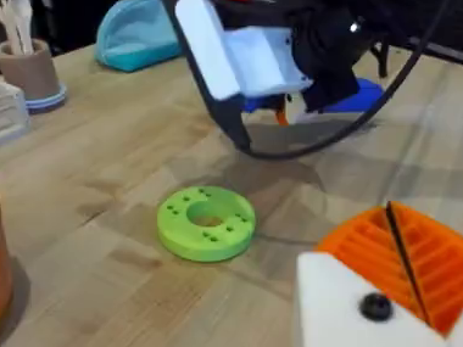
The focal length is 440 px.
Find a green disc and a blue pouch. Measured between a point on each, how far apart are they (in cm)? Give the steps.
Green disc: at (207, 219), depth ≈ 41.8 cm
Blue pouch: at (137, 43), depth ≈ 66.8 cm
Gap across the image ≈ 29.3 cm
Depth gap = 66.8 - 41.8 = 25.0 cm
Straight-line distance = sqrt(gap across the image^2 + depth gap^2) = sqrt(29.3^2 + 25.0^2) = 38.5 cm
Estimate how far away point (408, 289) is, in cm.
13.1
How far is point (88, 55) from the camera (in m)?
0.70
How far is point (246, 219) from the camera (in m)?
0.40
